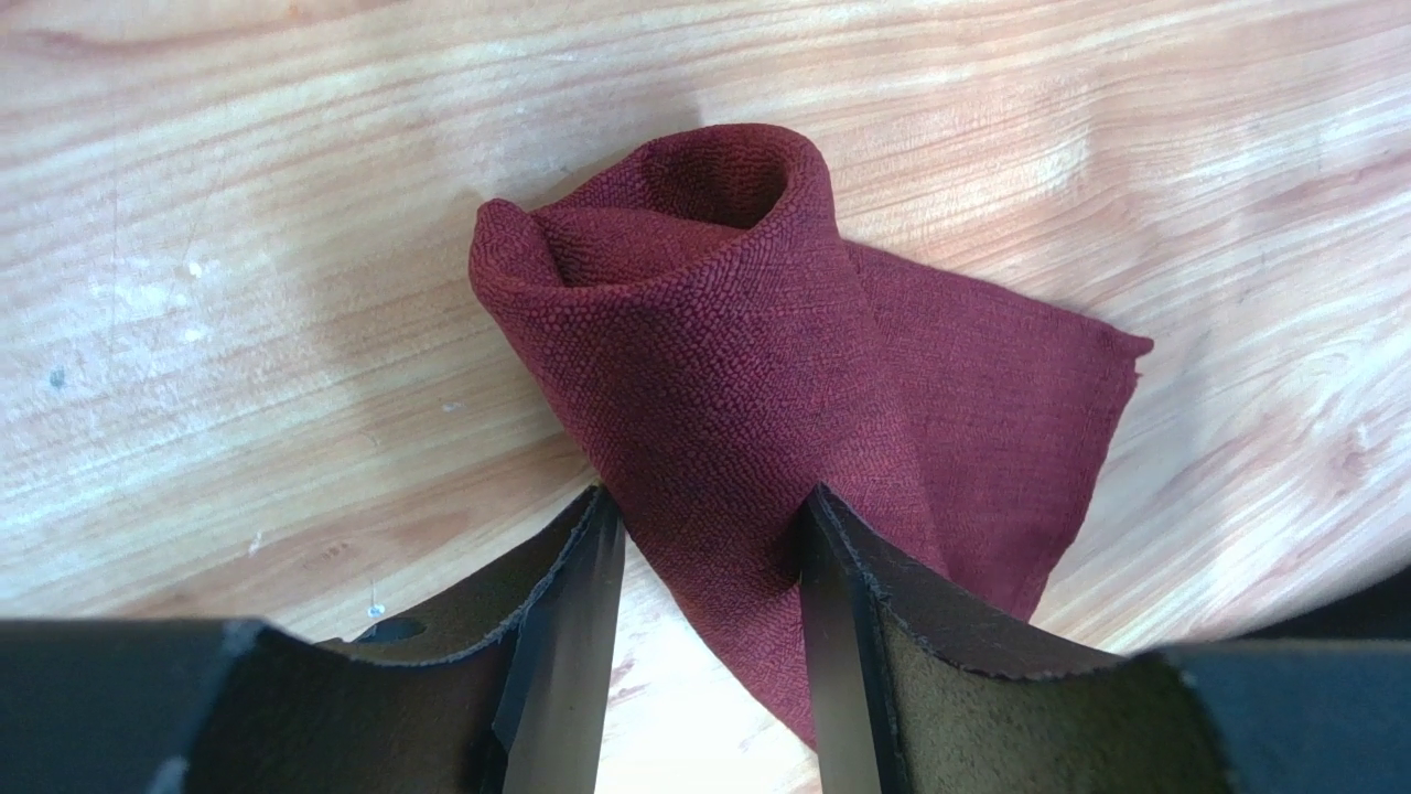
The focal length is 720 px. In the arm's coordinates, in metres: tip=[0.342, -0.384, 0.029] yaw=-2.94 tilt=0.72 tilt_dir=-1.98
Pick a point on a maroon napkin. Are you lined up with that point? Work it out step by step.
Maroon napkin: pixel (756, 356)
Spot straight below the gripper: (712, 495)
Gap right in the picture ≈ -0.002 m
Gap up in the picture ≈ 0.034 m
Picture right, in the arm's axes = (cos(yaw), sin(yaw)) = (cos(-2.94), sin(-2.94)) = (-0.980, -0.200)
Picture up, in the arm's axes = (-sin(yaw), cos(yaw)) = (0.200, -0.980)
Move = gap right * picture right + gap up * picture up = -0.002 * (-0.980, -0.200) + 0.034 * (0.200, -0.980) = (0.009, -0.033) m
Target = tip + move = (0.342, -0.384) + (0.009, -0.033) = (0.351, -0.417) m
Distance to move = sqrt(0.009^2 + (-0.033)^2) = 0.034 m
Lined up (within 0.02 m)? 0.034 >= 0.02, so no
